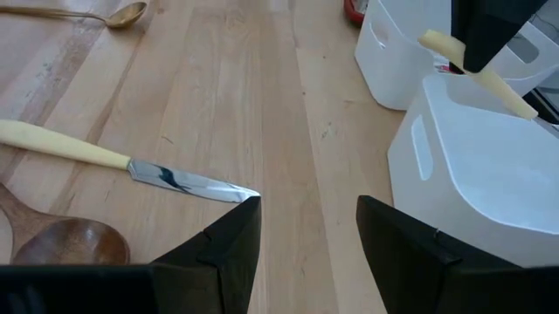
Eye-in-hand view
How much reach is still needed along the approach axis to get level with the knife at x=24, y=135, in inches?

around 4.6 in

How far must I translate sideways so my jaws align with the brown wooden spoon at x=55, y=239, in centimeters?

left by 15.2 cm

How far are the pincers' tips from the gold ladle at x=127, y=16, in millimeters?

around 362 mm

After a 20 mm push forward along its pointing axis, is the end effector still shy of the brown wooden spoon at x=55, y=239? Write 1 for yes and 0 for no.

1

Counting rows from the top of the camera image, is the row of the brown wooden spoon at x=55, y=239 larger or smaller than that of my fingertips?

larger

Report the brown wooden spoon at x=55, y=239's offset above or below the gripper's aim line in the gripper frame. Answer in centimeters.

down by 5.3 cm

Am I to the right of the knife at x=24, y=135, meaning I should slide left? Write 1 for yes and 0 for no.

1

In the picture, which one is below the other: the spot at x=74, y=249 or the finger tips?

the spot at x=74, y=249

